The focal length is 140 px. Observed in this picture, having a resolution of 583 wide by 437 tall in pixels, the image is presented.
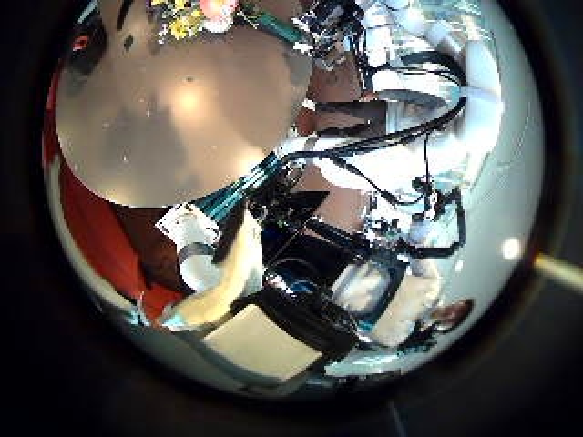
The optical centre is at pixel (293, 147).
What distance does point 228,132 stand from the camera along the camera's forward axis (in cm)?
31.8

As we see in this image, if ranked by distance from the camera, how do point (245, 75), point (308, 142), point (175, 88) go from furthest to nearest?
point (308, 142)
point (245, 75)
point (175, 88)

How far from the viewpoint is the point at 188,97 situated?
0.787 feet

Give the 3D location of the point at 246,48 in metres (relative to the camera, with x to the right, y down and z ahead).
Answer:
(-0.126, -0.270, 0.309)

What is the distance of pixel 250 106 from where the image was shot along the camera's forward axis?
349 millimetres

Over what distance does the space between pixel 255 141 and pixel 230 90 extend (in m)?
0.15

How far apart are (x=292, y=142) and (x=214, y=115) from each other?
0.28 meters

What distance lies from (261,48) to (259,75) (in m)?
0.09

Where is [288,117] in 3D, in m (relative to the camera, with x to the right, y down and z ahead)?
(-0.016, -0.100, 0.446)

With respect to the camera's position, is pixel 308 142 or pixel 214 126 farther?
pixel 308 142

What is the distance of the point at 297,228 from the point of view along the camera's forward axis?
30.5cm

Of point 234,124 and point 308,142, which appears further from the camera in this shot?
point 308,142

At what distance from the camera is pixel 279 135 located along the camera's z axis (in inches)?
16.82

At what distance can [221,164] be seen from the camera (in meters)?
0.31

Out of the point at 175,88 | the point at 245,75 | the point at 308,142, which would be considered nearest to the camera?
the point at 175,88

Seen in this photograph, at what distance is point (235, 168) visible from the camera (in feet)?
1.12

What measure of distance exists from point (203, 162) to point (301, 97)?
0.37 meters

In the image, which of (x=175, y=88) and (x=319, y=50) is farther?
(x=319, y=50)

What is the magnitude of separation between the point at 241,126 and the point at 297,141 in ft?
0.67

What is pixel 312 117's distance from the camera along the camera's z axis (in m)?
1.71

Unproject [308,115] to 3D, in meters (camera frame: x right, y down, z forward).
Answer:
(0.185, -0.397, 1.659)

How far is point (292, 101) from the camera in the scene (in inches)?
17.60

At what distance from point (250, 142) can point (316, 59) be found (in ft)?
0.95
